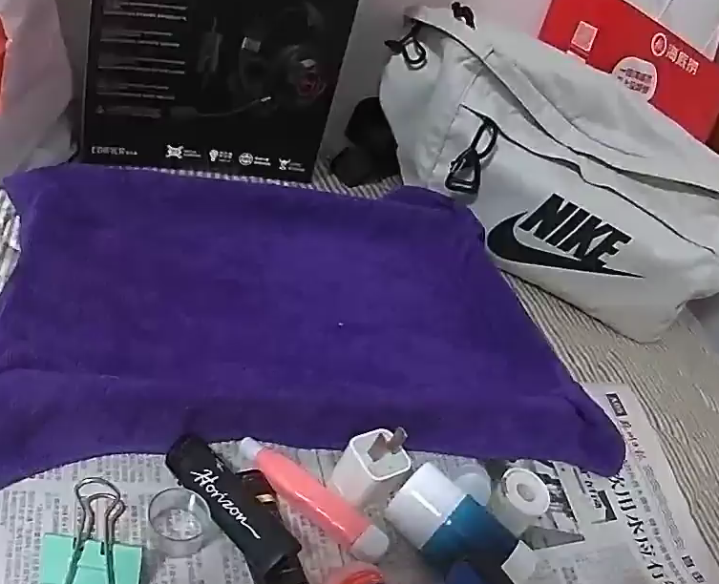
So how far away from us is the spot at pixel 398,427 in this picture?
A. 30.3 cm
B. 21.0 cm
A.
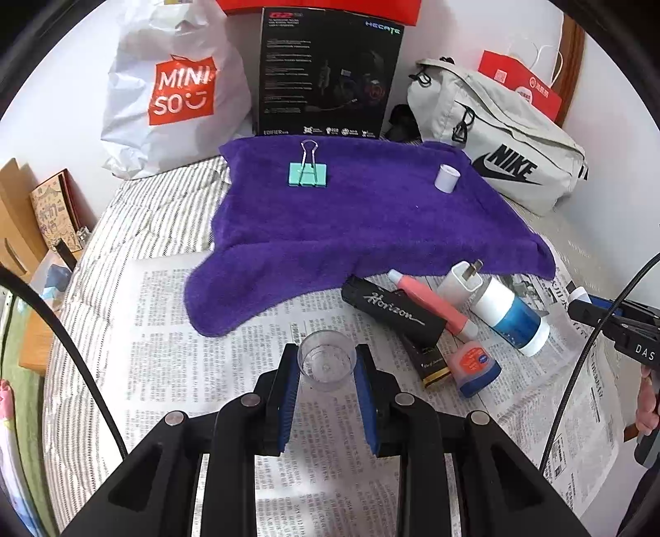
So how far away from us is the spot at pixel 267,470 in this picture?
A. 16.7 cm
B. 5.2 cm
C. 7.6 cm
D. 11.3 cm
D.
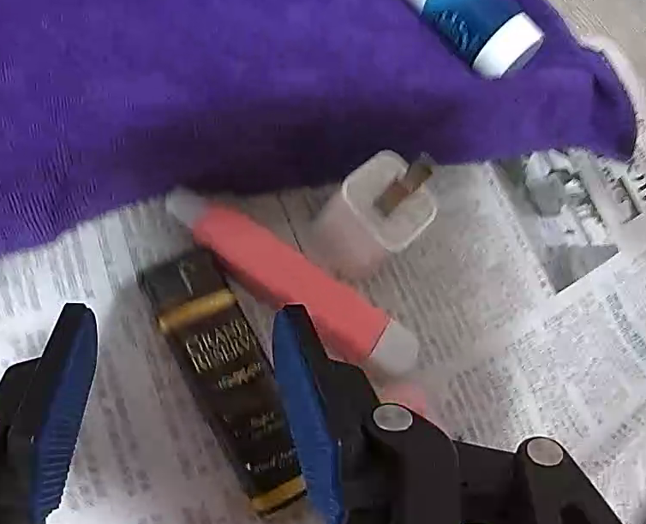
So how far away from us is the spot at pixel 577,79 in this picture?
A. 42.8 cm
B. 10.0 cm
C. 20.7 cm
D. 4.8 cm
C.
